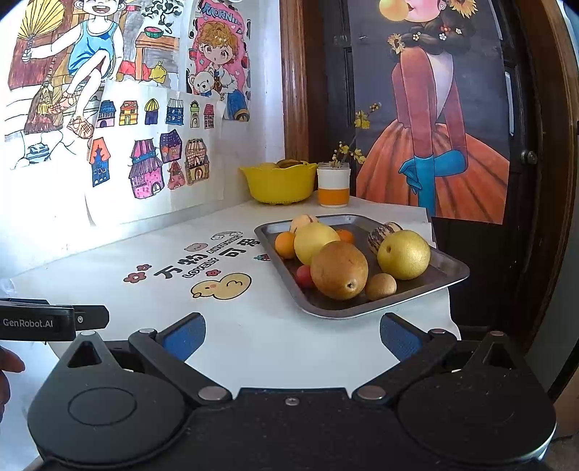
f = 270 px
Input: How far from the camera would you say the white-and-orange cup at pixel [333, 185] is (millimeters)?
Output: Around 625 millimeters.
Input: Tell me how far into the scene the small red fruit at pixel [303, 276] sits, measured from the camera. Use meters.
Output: The depth is 0.269 meters.
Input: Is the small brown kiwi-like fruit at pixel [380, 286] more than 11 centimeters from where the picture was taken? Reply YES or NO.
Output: YES
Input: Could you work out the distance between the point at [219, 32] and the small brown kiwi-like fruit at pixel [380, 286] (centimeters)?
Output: That's roughly 70.9 centimeters.
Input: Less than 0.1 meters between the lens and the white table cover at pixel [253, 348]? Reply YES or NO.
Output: NO
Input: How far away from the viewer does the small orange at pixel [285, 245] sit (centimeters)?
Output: It's roughly 34.1 centimeters from the lens.
